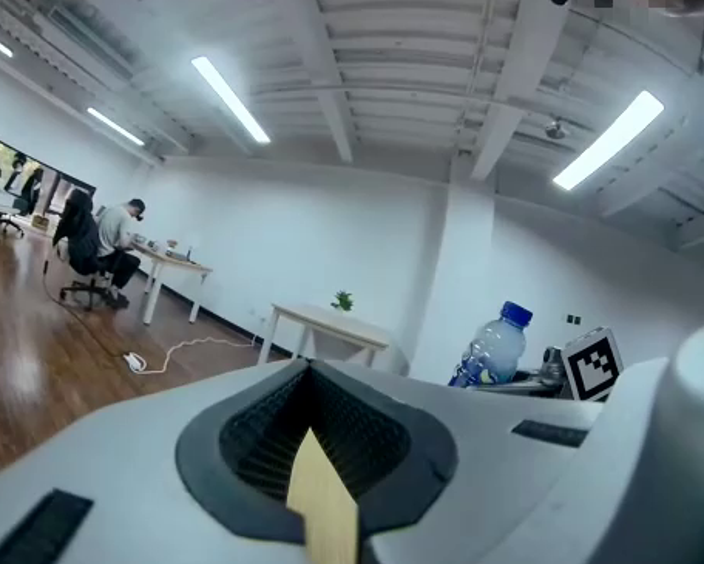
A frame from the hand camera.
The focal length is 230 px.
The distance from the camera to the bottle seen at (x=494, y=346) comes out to 0.27 m.
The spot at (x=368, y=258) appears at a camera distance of 2.76 m.
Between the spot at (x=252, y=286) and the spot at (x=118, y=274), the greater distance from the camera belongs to the spot at (x=252, y=286).
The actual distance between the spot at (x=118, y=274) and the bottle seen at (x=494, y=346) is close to 3.00 m.
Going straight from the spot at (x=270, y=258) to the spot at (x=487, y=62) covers 3.08 m.
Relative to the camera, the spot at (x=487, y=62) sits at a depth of 1.25 m.
